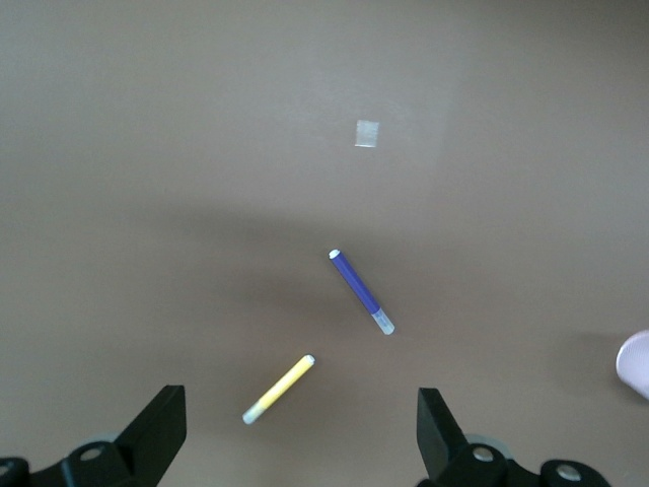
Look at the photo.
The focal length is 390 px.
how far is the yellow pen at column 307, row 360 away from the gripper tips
36.8 centimeters
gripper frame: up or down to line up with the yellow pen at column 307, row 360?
down
